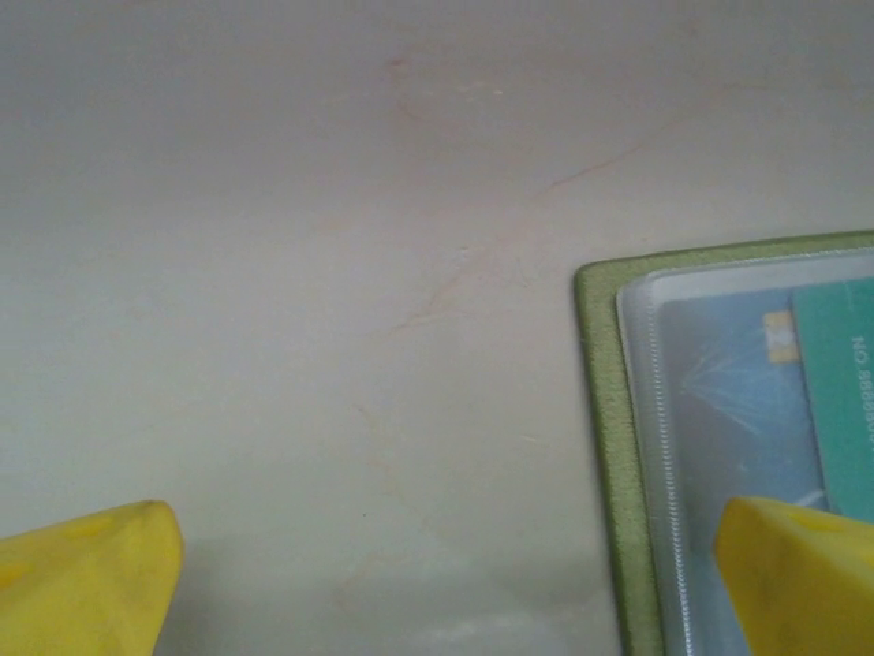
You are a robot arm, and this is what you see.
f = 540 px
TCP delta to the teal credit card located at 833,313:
3.3 in right, 1.0 in up, 1.4 in forward.
